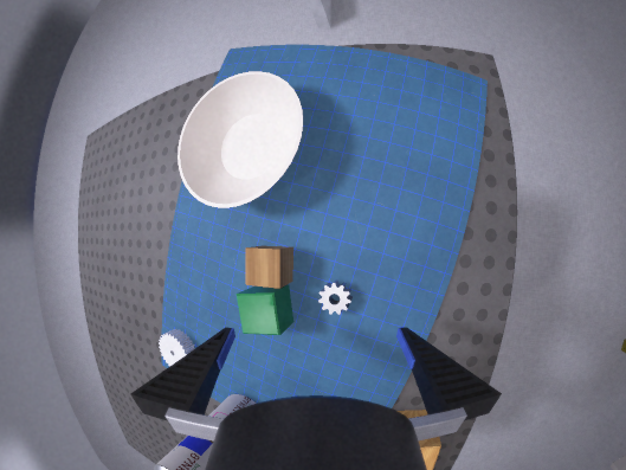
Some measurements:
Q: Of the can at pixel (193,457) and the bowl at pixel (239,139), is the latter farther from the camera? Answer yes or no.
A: Yes
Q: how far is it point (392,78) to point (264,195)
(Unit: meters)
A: 0.158
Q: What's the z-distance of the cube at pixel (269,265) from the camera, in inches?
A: 7.4
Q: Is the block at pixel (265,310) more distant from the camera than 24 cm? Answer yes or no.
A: No
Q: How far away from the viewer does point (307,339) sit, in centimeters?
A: 21.1
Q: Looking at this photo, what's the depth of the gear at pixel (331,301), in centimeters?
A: 19.8
